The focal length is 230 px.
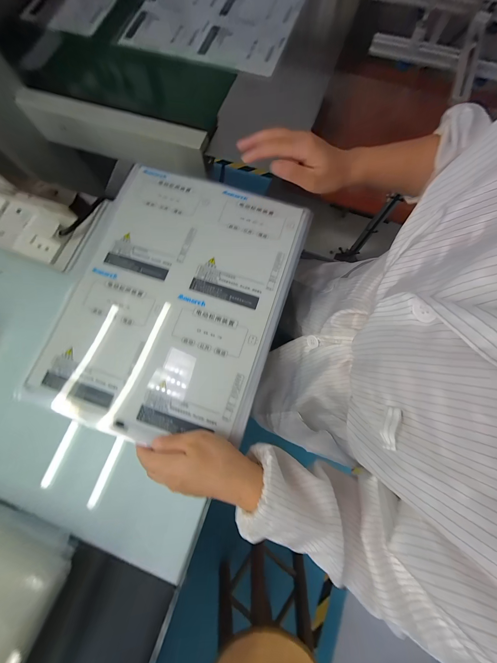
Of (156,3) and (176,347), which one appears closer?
(176,347)

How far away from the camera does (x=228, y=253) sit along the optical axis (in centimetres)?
32.5

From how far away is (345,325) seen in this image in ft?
0.921

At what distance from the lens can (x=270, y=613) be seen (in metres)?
0.838

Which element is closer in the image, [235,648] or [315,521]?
[315,521]

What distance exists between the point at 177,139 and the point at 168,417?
494mm

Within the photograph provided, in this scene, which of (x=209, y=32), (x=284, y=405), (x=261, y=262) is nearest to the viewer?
(x=261, y=262)

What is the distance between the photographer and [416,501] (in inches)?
5.49

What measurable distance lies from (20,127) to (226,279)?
0.691 meters

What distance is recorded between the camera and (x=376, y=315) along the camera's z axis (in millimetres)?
213

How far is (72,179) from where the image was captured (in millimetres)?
671

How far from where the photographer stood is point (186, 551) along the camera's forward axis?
1.110 feet

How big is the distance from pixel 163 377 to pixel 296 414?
19.9 cm

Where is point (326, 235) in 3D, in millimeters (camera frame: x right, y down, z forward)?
(267, -329, 773)

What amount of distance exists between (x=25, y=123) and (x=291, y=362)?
0.822 metres

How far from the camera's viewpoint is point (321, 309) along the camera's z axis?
1.128 feet

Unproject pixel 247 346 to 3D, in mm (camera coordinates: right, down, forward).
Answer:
(-1, 20, 299)

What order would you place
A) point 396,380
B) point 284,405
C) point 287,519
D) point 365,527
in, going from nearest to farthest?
point 396,380
point 287,519
point 365,527
point 284,405

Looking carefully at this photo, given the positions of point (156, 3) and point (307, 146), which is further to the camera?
point (156, 3)

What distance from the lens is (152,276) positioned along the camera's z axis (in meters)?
0.323

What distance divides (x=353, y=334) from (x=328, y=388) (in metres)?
0.075

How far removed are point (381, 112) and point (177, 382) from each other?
1049mm

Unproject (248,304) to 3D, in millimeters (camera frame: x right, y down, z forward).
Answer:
(1, -37, 310)
